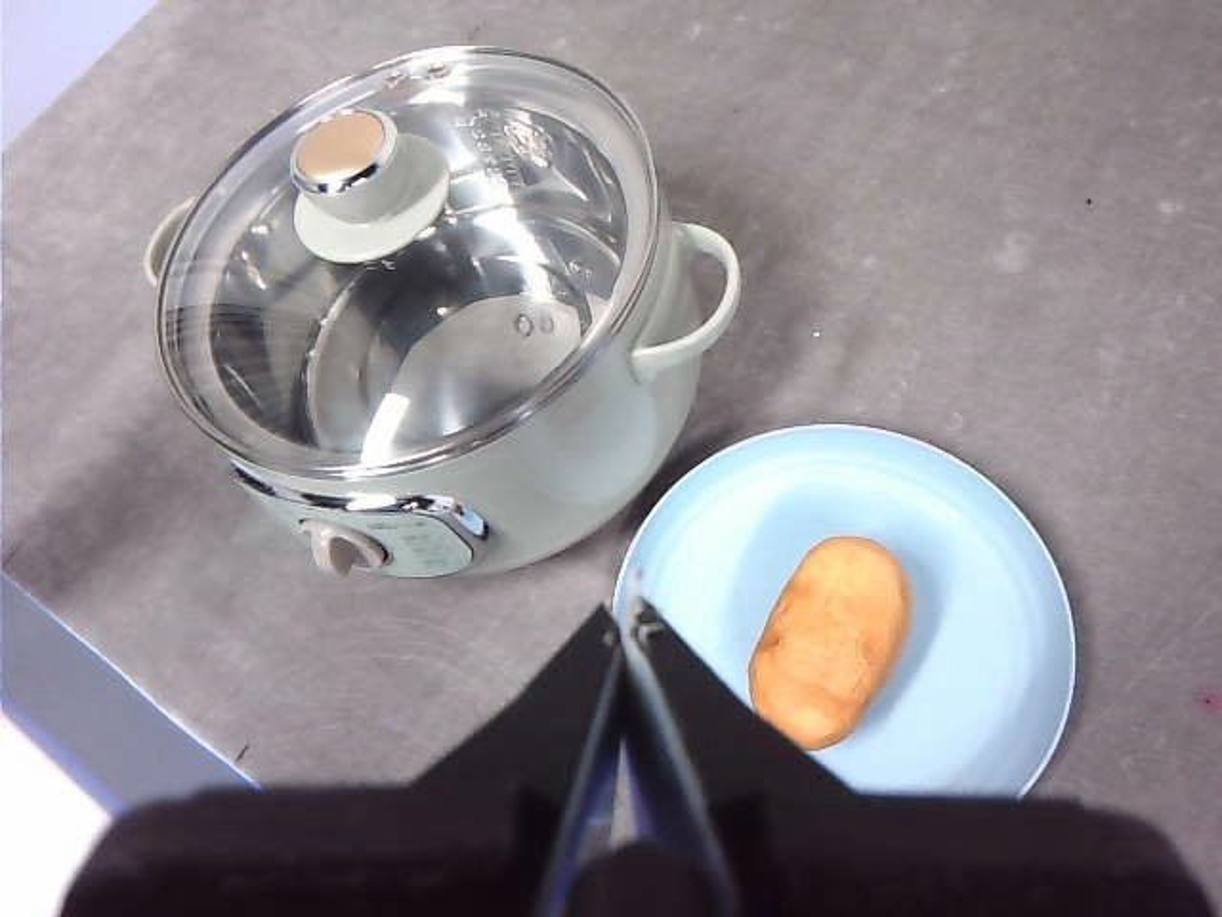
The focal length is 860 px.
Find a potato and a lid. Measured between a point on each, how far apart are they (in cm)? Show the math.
Potato: at (833, 635), depth ≈ 34.8 cm
Lid: at (482, 191), depth ≈ 46.9 cm
Offset in the image plane ≈ 27.0 cm
Depth offset = 46.9 - 34.8 = 12.1 cm
Distance = √(offset in the image plane² + depth offset²) = √(27.0² + 12.1²) = 29.6 cm
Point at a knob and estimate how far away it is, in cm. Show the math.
Location: (340, 549)
Edge pixels: (310, 542), (386, 561)
Size in pixels = √((386 - 310)² + (561 - 542)²) = 78 px
Physical size ≈ 3.3 cm
Depth = focal length × physical size / size in pixels = 860 × 3.3 / 78 = 36.4 cm
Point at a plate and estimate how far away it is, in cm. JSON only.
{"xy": [969, 711], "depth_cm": 37.4}
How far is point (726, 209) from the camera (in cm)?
53.7
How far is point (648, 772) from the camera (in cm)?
10.2
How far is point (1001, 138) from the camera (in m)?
0.516
